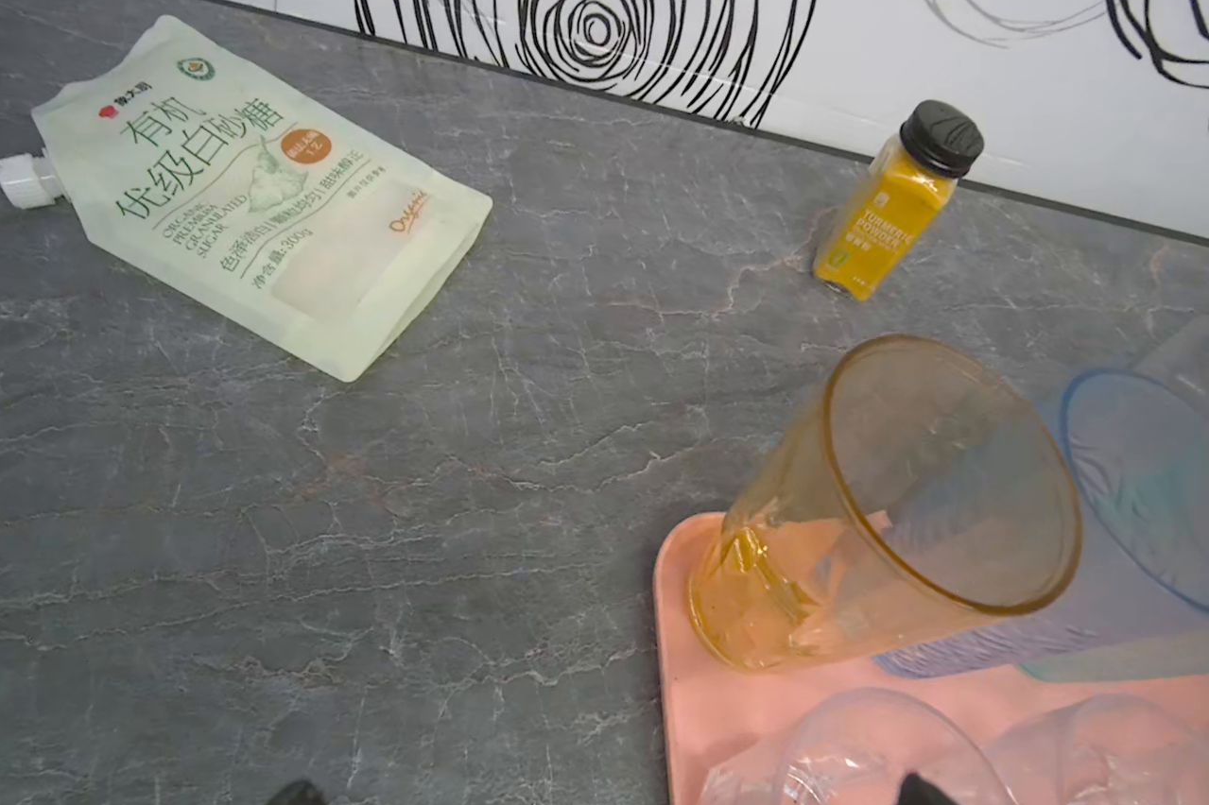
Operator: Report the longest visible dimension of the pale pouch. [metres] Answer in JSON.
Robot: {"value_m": 0.208}
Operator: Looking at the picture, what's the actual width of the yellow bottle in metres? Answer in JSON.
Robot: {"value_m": 0.043}
